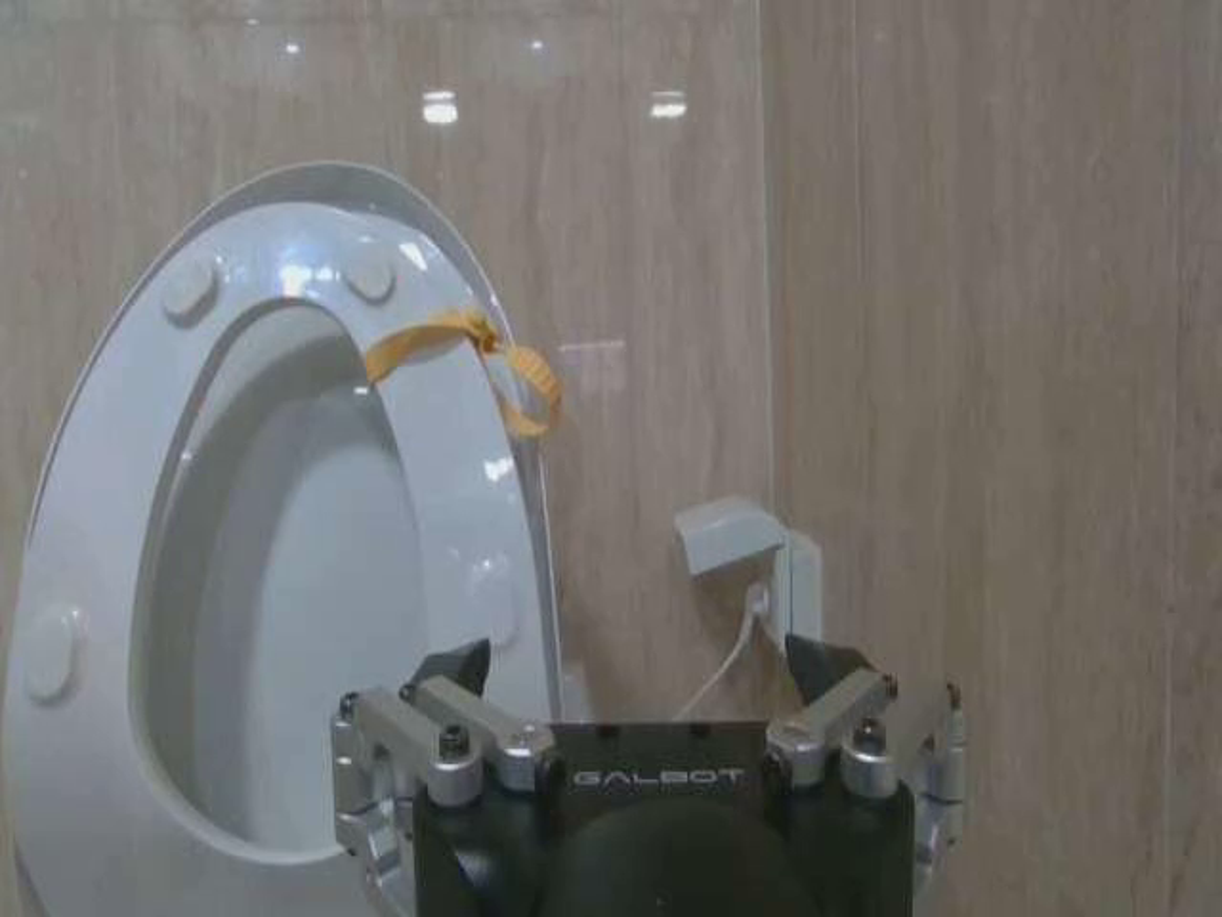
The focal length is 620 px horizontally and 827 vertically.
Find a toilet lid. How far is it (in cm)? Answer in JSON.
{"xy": [264, 526], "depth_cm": 50.9}
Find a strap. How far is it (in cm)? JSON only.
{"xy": [392, 352], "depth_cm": 44.4}
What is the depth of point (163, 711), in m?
0.442
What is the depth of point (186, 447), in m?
0.448
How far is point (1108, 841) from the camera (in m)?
0.322
